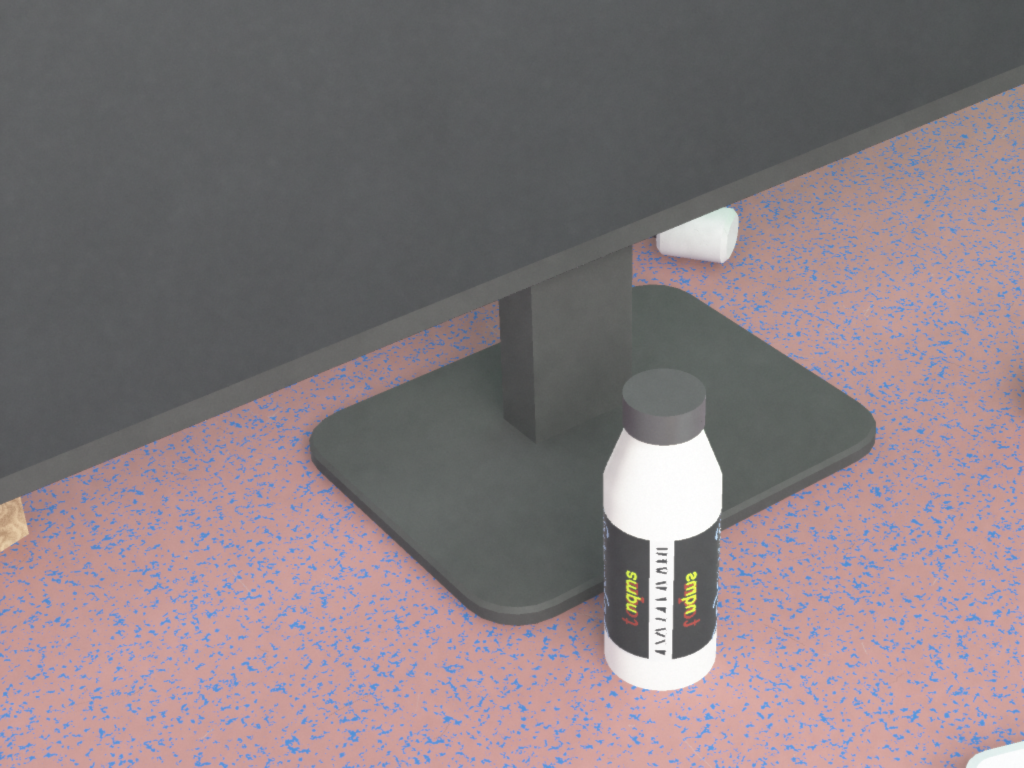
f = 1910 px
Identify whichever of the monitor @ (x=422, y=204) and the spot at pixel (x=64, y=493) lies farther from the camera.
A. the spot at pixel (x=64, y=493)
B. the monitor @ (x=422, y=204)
A.
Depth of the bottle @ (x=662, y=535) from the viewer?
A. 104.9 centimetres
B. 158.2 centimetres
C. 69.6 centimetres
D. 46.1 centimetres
C.
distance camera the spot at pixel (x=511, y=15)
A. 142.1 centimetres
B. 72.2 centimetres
B.
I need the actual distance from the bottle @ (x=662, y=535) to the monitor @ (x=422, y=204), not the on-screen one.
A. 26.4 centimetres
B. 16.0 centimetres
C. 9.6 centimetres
B.
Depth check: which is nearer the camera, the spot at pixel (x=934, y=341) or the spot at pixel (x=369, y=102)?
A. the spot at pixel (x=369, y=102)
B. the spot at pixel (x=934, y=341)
A.
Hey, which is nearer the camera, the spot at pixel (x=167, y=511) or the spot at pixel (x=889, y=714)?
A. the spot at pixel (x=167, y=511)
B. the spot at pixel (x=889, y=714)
B.
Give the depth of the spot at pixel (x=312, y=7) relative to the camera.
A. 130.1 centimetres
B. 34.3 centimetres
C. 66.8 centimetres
C.
